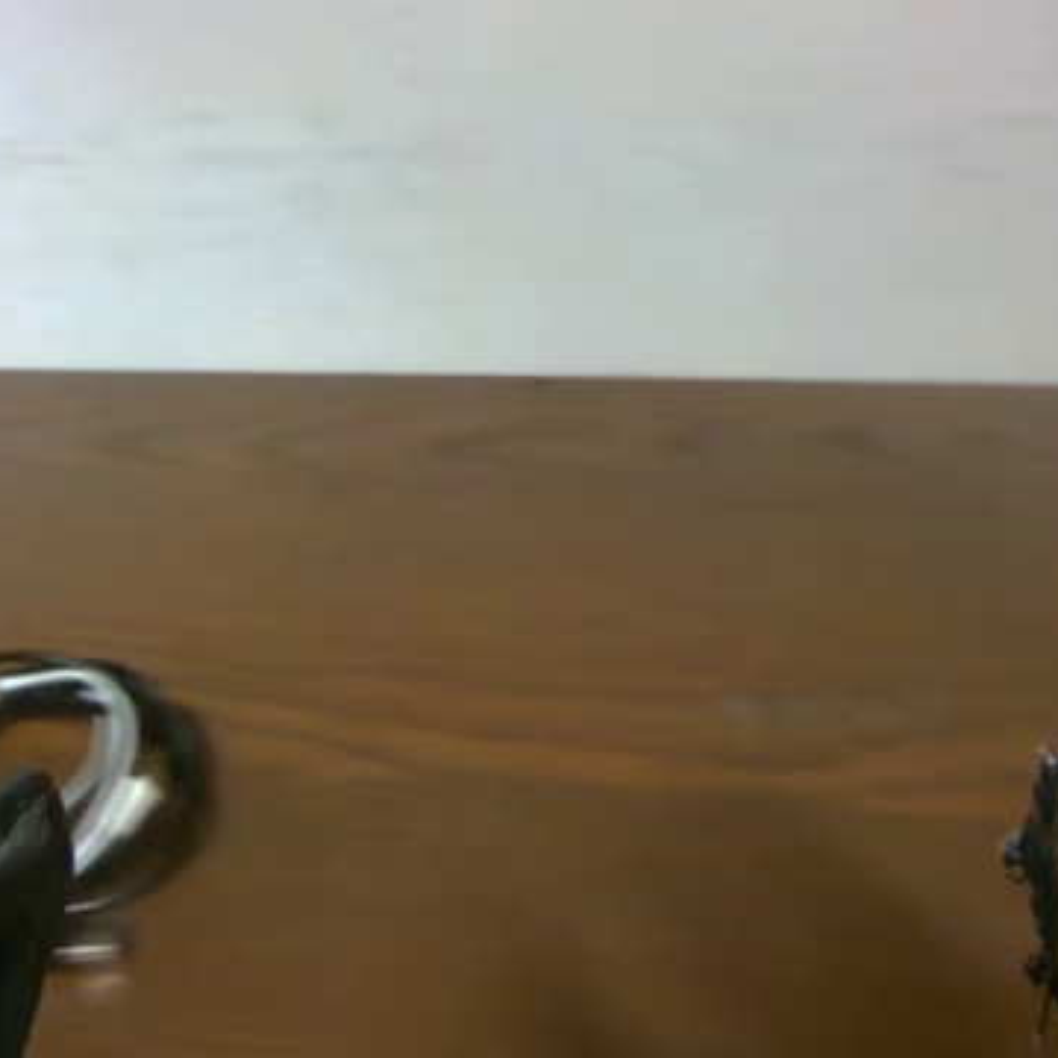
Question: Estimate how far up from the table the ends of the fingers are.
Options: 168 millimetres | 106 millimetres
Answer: 168 millimetres

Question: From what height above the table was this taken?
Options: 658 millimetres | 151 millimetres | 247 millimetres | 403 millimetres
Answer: 247 millimetres

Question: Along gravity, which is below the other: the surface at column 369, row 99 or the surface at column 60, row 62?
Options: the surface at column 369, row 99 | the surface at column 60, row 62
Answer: the surface at column 369, row 99

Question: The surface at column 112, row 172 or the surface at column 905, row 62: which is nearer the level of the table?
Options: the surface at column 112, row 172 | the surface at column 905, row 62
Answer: the surface at column 112, row 172

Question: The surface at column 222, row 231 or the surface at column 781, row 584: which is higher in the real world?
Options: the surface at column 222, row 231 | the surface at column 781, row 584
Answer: the surface at column 222, row 231

